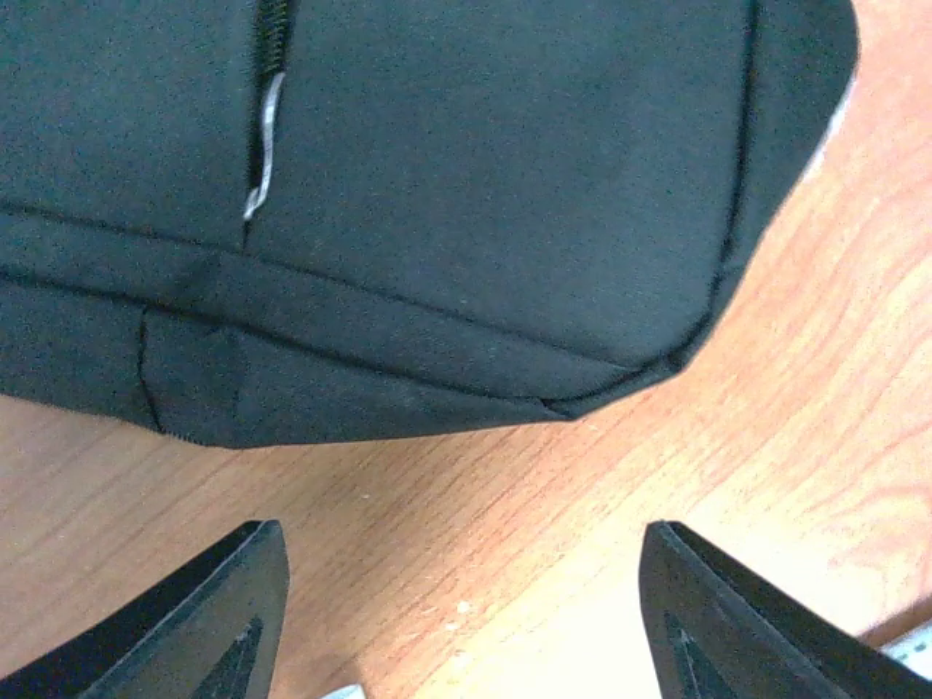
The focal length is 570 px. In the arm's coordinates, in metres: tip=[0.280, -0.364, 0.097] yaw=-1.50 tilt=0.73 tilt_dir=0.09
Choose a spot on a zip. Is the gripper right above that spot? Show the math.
Zip: pixel (273, 22)
Where the gripper would land: (469, 544)
Error right in the image ~ -0.043 m
Error up in the image ~ 0.114 m
Image right, in the arm's axes = (cos(yaw), sin(yaw)) = (cos(-1.50), sin(-1.50)) = (0.071, -0.997)
Image up, in the arm's axes = (-sin(yaw), cos(yaw)) = (0.997, 0.071)
Move = error right * image right + error up * image up = -0.043 * (0.071, -0.997) + 0.114 * (0.997, 0.071) = (0.111, 0.051) m
New position = tip + move = (0.280, -0.364) + (0.111, 0.051) = (0.391, -0.313) m
Length of the move = sqrt(0.111**2 + 0.051**2) = 0.122 m
Lined up (within 0.02 m)? 0.122 >= 0.02, so no
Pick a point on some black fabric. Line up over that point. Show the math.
Black fabric: pixel (526, 195)
Where the gripper would land: (469, 544)
Error right in the image ~ 0.014 m
Error up in the image ~ 0.077 m
Image right, in the arm's axes = (cos(yaw), sin(yaw)) = (cos(-1.50), sin(-1.50)) = (0.071, -0.997)
Image up, in the arm's axes = (-sin(yaw), cos(yaw)) = (0.997, 0.071)
Move = error right * image right + error up * image up = 0.014 * (0.071, -0.997) + 0.077 * (0.997, 0.071) = (0.078, -0.008) m
New position = tip + move = (0.280, -0.364) + (0.078, -0.008) = (0.358, -0.372) m
Length of the move = sqrt(0.078**2 + (-0.008)**2) = 0.078 m
Lined up to begin with (within 0.02 m)? 0.078 >= 0.02, so no
